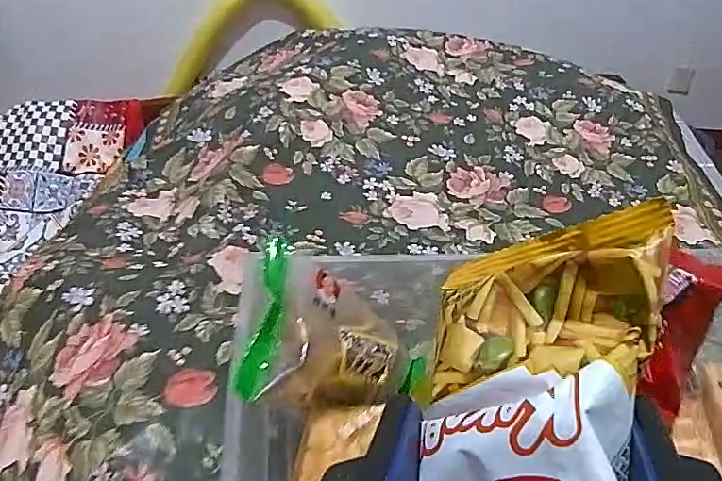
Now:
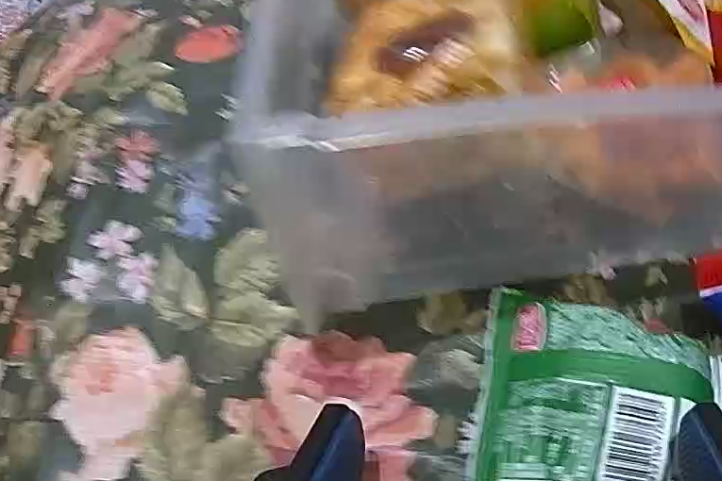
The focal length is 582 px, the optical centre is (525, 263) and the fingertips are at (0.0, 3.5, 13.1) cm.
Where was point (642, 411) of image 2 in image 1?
out of view
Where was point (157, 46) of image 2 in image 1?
[149, 377]
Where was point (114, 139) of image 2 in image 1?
[122, 469]
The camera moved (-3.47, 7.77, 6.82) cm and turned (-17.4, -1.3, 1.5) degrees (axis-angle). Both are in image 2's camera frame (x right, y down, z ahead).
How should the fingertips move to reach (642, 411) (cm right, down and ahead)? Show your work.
Match in image 1: out of view, so can't triangulate
Depth by eye ~ 13.0 cm
Right of the camera = (x - centre x) * depth / focal length = (642 - 525) * 13.0 / 582 = 2.6 cm
Down from the camera = (y - centre y) * depth / focal length = (411 - 263) * 13.0 / 582 = 3.3 cm
Offset = (right, down, depth) - fingertips = (2.6, 3.3, 13.0) - (0.0, 3.5, 13.1) = (2.6, -0.2, -0.1) cm
Would the fingertips close on that exact spot? maybe
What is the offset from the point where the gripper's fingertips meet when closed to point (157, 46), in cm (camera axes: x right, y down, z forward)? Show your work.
Match in image 1: (149, 377)
Lens distortion: too large to triangulate
Depth by eye ~ 19.7 cm
Right of the camera ~ -15.6 cm
Down from the camera ~ -9.2 cm
Offset = (right, down, depth) - fingertips = (-15.6, -9.2, 19.7) - (0.0, 3.5, 13.1) = (-15.6, -12.7, 6.6) cm
Would the fingertips close on that exact spot? no
